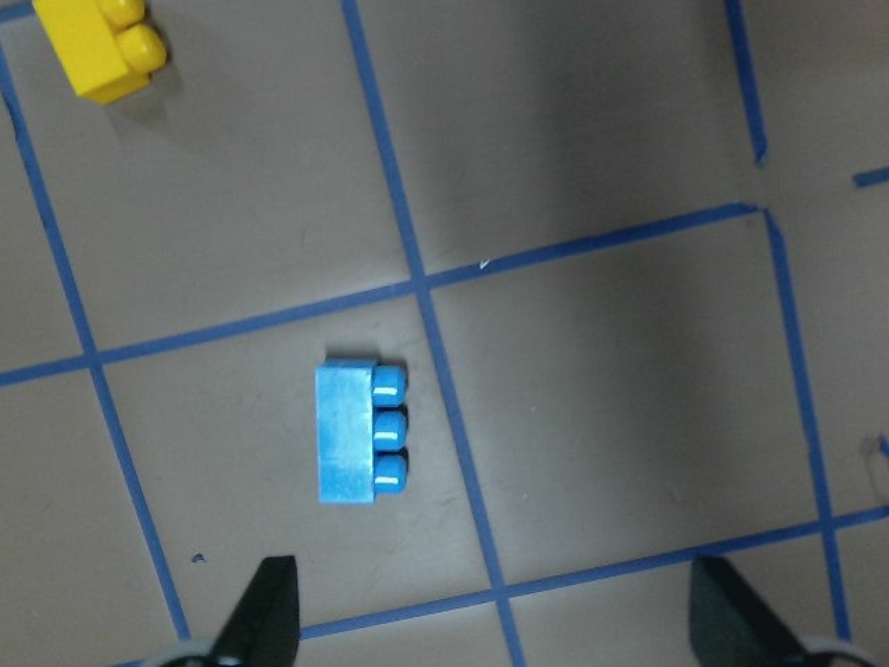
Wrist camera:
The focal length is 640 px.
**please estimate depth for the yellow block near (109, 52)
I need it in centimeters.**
~40.2 cm

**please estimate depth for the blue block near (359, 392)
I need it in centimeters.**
~42.3 cm

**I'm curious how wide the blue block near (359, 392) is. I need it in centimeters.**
~5.9 cm

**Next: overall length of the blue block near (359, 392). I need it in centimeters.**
~9.5 cm

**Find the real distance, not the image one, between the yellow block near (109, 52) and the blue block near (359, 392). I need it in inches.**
~10.4 in

